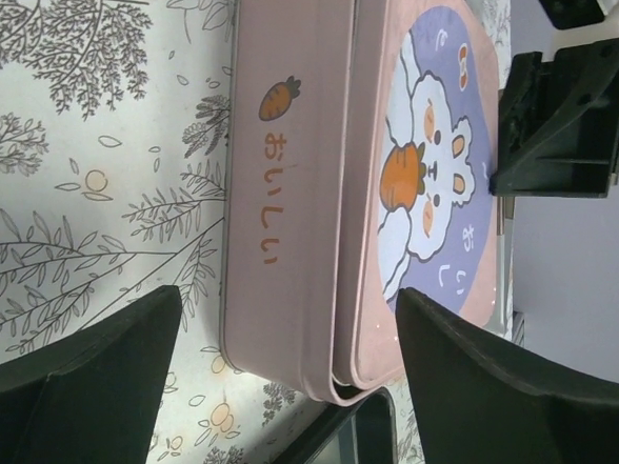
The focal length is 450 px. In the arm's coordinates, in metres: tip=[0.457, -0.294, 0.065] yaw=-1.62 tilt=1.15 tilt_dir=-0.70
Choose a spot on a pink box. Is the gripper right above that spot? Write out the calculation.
Pink box: at (362, 206)
Spot straight below the gripper: (182, 277)
Error right in the picture ~ 0.029 m
Error up in the picture ~ 0.028 m
Picture right, in the arm's axes = (cos(yaw), sin(yaw)) = (cos(-1.62), sin(-1.62)) = (-0.049, -0.999)
Picture up, in the arm's axes = (-sin(yaw), cos(yaw)) = (0.999, -0.049)
Move = error right * picture right + error up * picture up = 0.029 * (-0.049, -0.999) + 0.028 * (0.999, -0.049) = (0.027, -0.030) m
New position = tip + move = (0.457, -0.294) + (0.027, -0.030) = (0.484, -0.324) m
Distance to move = sqrt(0.027**2 + (-0.030)**2) = 0.040 m
Lined up (within 0.02 m)? 0.040 >= 0.02, so no
